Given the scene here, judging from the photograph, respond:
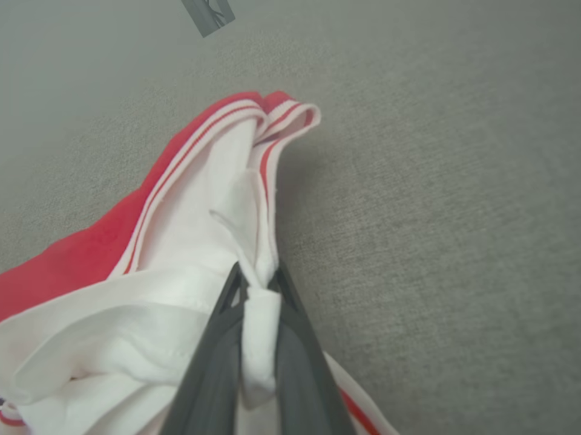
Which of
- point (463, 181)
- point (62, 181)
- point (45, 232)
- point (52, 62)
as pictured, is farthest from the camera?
point (52, 62)

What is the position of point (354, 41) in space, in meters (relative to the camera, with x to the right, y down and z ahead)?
(0.034, -0.094, 0.172)

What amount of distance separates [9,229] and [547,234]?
0.315 meters

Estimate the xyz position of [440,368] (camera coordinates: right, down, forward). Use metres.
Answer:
(0.040, 0.041, 0.082)

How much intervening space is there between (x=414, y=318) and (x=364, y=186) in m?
0.051

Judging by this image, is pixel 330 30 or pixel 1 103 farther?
pixel 1 103

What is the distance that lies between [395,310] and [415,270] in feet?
0.047

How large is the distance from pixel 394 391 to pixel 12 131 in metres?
0.873

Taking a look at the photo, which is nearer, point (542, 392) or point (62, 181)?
point (542, 392)

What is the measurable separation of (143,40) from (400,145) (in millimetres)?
608

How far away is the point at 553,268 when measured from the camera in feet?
0.285

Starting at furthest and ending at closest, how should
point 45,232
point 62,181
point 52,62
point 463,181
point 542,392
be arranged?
point 52,62 → point 62,181 → point 45,232 → point 463,181 → point 542,392

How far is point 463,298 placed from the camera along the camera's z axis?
90mm

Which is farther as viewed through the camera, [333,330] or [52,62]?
[52,62]

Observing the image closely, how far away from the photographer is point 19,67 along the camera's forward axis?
526 mm

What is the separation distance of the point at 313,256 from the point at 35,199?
241mm

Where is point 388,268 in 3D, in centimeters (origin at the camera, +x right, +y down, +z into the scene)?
(3.1, 1.7, 10.0)

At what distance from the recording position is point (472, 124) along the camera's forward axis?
119 millimetres

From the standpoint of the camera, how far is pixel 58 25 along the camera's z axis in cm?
49.6

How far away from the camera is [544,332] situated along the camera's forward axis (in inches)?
3.13

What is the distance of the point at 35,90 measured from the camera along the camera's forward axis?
0.562 metres

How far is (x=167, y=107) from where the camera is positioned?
215 millimetres

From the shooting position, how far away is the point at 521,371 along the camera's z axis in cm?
7.7
